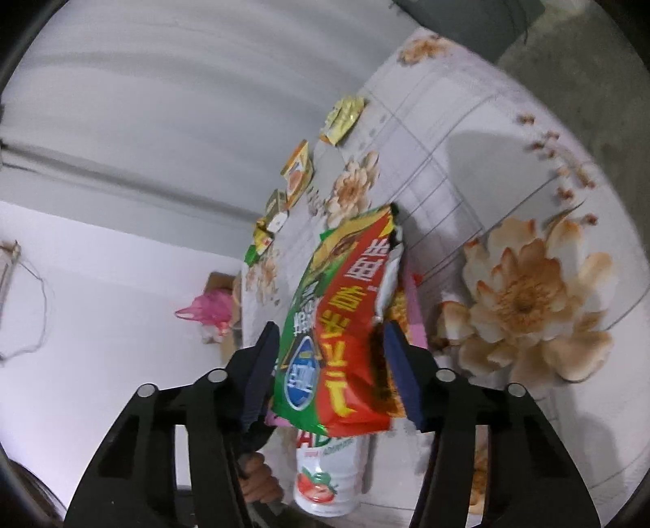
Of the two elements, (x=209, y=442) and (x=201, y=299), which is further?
(x=201, y=299)

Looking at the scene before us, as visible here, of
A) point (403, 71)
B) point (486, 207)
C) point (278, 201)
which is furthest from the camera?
point (278, 201)

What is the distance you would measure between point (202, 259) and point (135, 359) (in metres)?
0.811

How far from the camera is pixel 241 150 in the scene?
94.6cm

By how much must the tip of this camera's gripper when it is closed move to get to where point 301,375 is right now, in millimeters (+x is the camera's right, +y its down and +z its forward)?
(-23, 39, 36)

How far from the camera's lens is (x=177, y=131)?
0.786 meters

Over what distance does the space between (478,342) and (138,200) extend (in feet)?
4.916

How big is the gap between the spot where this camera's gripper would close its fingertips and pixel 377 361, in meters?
0.030

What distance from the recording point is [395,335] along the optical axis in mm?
105

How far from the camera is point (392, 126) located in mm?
256

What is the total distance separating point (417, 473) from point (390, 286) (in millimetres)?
157

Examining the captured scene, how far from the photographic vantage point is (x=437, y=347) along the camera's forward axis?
16.6 centimetres

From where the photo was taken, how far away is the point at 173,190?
1.023 m

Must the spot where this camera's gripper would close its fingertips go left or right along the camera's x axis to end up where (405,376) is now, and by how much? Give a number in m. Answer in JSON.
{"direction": "right", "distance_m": 0.026}

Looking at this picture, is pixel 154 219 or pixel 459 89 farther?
pixel 154 219

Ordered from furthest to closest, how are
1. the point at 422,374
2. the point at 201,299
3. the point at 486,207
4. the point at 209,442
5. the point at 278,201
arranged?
1. the point at 201,299
2. the point at 278,201
3. the point at 486,207
4. the point at 422,374
5. the point at 209,442

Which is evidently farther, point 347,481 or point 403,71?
point 403,71

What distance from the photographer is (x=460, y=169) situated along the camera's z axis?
0.173 m

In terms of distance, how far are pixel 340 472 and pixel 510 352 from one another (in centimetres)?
15.8

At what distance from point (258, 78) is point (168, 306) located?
1434 millimetres

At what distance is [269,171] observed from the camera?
106.8cm

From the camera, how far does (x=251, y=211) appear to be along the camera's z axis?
1255 millimetres

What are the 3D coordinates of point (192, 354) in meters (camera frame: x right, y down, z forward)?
(-0.901, 0.559, 1.369)

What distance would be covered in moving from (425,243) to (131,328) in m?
1.714

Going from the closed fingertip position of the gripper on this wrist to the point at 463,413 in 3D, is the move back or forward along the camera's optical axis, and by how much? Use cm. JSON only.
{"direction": "back", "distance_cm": 7.1}

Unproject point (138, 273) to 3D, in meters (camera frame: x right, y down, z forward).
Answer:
(-1.168, 0.030, 1.182)

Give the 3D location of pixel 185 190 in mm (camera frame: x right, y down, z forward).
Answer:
(-724, -384, 1041)
